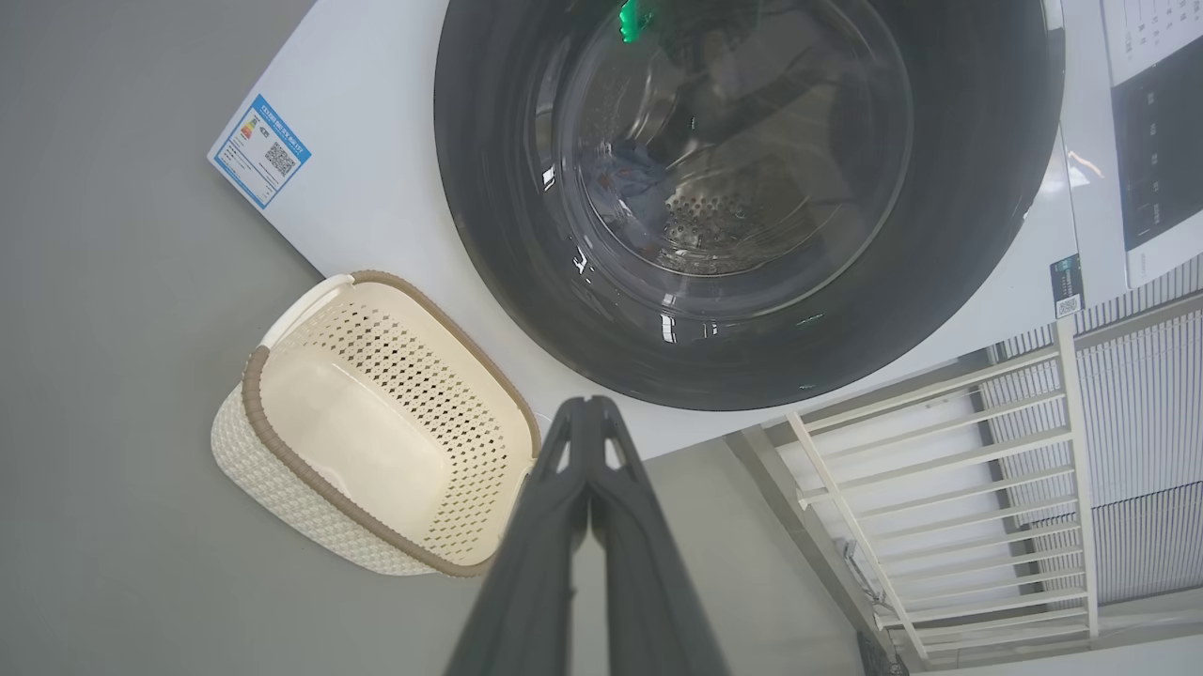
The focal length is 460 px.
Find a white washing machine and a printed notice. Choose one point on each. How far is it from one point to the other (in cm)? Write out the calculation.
White washing machine: pixel (728, 203), depth ≈ 42.7 cm
Printed notice: pixel (260, 156), depth ≈ 45.3 cm
Offset in the image plane ≈ 46.8 cm
Depth offset = 45.3 - 42.7 = 2.6 cm
Distance = √(offset in the image plane² + depth offset²) = √(46.8² + 2.6²) = 46.9 cm
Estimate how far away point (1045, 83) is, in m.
0.28
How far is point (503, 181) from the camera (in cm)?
39.7
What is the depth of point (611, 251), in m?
0.46
